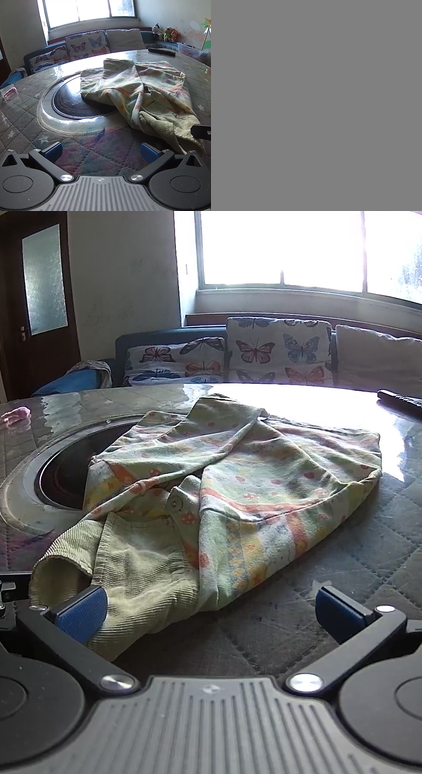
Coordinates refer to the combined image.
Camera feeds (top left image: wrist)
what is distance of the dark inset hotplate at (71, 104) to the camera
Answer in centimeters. It's 27.9 cm away.
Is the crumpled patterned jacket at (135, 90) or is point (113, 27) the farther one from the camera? That would be point (113, 27).
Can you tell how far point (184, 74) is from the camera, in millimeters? Roughly 296 mm from the viewpoint.
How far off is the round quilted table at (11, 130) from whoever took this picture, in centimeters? 22.2 cm, roughly.
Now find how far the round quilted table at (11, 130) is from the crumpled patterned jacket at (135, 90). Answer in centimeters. Straight line: 29.7 cm.
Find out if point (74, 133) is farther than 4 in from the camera yes
